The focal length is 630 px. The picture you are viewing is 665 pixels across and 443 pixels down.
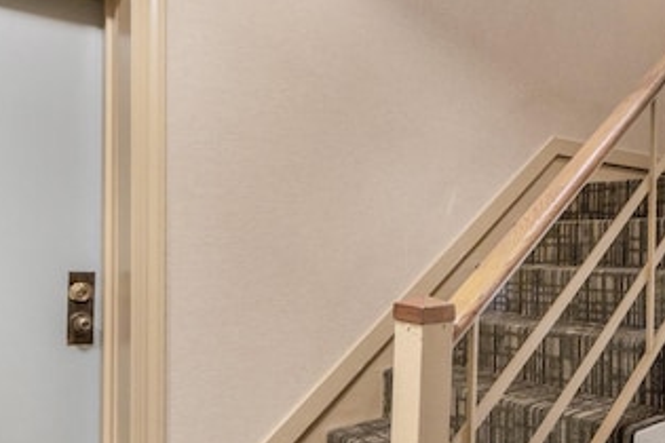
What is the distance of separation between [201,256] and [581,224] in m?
1.29

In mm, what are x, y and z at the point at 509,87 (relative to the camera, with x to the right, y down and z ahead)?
(679, -496, 2416)

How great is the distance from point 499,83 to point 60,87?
1.48 meters

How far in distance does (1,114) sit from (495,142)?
157cm

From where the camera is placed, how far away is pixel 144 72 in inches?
63.5

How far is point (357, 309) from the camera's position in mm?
1928

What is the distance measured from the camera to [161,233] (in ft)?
5.19

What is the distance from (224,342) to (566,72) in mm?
1828

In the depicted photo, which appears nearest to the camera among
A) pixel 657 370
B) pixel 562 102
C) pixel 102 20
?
pixel 657 370

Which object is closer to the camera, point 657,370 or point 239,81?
point 657,370

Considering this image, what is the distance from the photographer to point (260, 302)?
174cm

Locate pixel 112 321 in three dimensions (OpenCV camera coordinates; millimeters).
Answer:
(-556, 265, 1643)

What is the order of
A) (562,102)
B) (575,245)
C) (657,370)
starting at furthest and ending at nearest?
1. (562,102)
2. (575,245)
3. (657,370)

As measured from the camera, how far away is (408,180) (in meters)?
2.09

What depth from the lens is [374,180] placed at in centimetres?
201

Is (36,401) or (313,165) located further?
(313,165)

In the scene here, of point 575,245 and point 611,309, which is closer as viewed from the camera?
point 611,309

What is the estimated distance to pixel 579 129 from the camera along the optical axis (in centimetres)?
264

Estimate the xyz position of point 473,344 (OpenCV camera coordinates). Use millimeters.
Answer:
(234, 204, 996)

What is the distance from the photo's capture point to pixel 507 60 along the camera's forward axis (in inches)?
95.4

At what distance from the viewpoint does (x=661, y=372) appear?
4.72 ft

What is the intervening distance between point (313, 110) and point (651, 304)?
3.51ft

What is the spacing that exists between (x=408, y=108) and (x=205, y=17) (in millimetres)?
704
